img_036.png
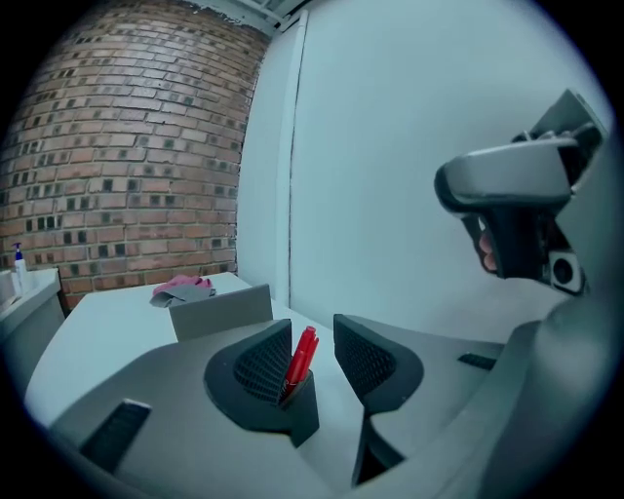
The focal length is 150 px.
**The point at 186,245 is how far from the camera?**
About 20.5 inches

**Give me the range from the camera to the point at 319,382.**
About 6.8 inches

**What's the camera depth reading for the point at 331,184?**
About 12.3 inches

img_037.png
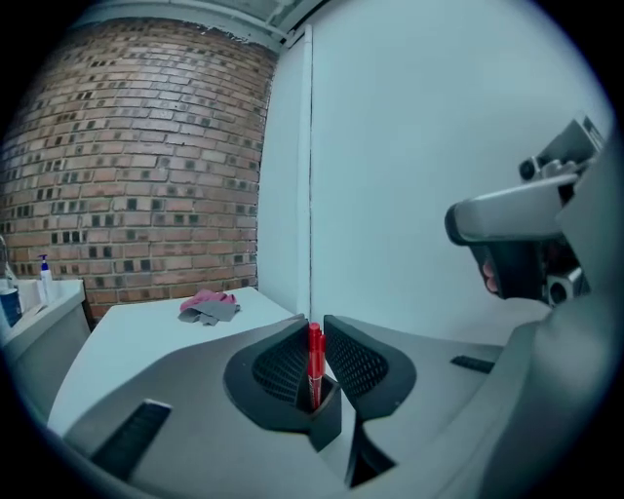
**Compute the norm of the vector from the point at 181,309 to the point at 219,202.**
About 19.0 inches

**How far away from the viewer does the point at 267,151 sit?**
About 26.1 inches

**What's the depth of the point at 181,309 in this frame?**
About 13.3 inches

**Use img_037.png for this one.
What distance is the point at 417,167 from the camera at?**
About 8.7 inches

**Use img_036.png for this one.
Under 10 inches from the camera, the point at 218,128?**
No

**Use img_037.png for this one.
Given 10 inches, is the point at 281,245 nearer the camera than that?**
No

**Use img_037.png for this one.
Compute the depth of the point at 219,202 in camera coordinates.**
About 23.7 inches

